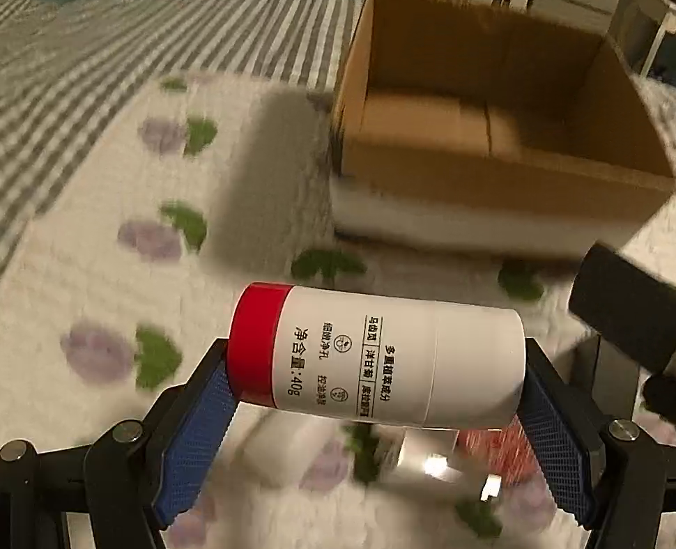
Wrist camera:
camera depth of the surface at (227, 387) = 108 mm
depth to the surface at (516, 42) = 307 mm
further back: the surface at (665, 332) or the surface at (543, 206) = The surface at (543, 206)
lens-to-surface at (673, 210) distance = 333 mm
the surface at (579, 75) depth (from camera) = 320 mm
estimated depth of the surface at (387, 490) = 219 mm
distance between the surface at (516, 42) and the surface at (387, 490) = 356 mm
